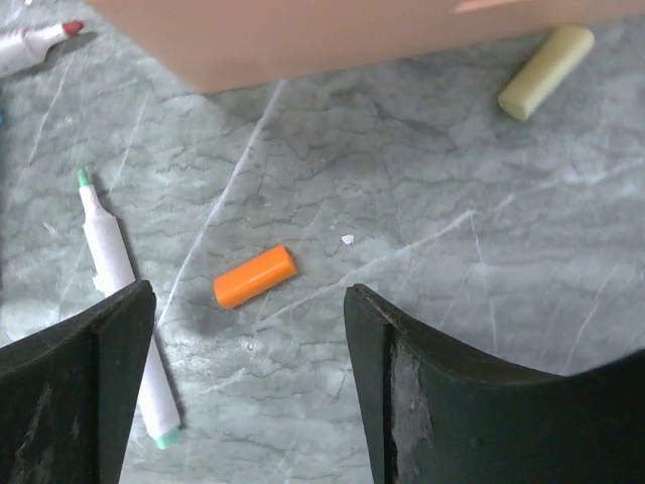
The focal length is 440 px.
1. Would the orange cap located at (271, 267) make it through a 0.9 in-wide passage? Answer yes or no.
yes
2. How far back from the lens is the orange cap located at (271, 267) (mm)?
162
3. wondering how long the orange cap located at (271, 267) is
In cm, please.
3.2
